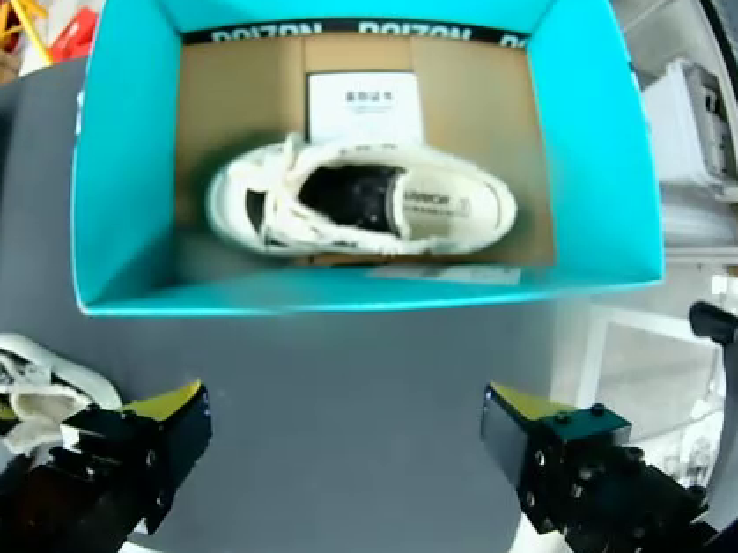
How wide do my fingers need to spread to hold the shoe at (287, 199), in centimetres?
7.8 cm or so.
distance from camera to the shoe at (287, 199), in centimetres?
The camera is 26.3 cm from the shoe at (287, 199).
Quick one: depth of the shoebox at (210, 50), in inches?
Close to 13.2 in.
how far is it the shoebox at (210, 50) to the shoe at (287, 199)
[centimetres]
22.2 cm or so.
